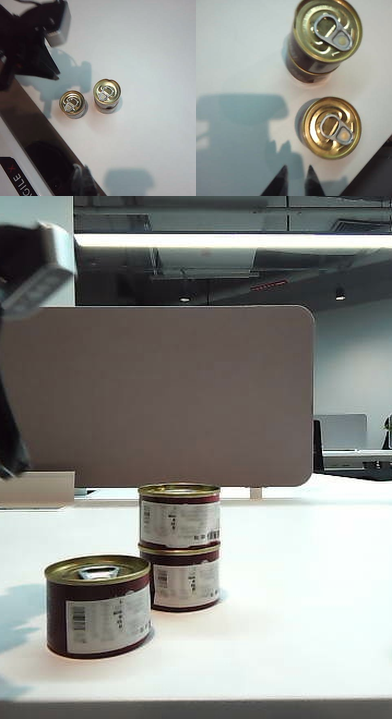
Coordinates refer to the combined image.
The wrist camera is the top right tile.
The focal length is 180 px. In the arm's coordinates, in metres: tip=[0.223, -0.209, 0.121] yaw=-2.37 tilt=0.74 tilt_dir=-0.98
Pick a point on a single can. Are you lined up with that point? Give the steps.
Single can: pixel (332, 127)
Where the gripper would land if it went straight down: (290, 155)
Error right in the image ≈ 0.034 m
Error up in the image ≈ 0.027 m
Image right, in the arm's axes = (cos(yaw), sin(yaw)) = (cos(-2.37), sin(-2.37)) = (-0.717, -0.697)
Image up, in the arm's axes = (-sin(yaw), cos(yaw)) = (0.697, -0.717)
Move = error right × image right + error up × image up = 0.034 × (-0.717, -0.697) + 0.027 × (0.697, -0.717) = (-0.006, -0.043) m
Goal = tip + move = (0.223, -0.209) + (-0.006, -0.043) = (0.217, -0.252) m
Distance to move = √((-0.006)² + (-0.043)²) = 0.043 m
Lined up (within 0.02 m)? 0.043 ≥ 0.02, so no
